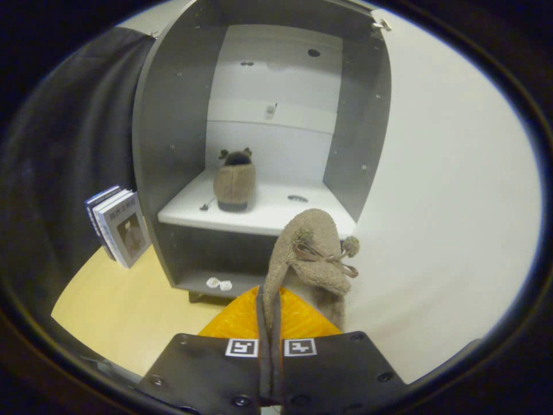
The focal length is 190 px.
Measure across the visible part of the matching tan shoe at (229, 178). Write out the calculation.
True size ≈ 6.8 cm
Opposite edges: (214, 178), (255, 180)
Size in pixels = √((255 - 214)² + (180 - 178)²) = 41 px
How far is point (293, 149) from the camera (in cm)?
47.7
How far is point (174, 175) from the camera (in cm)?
31.3
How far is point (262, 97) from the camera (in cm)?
40.1
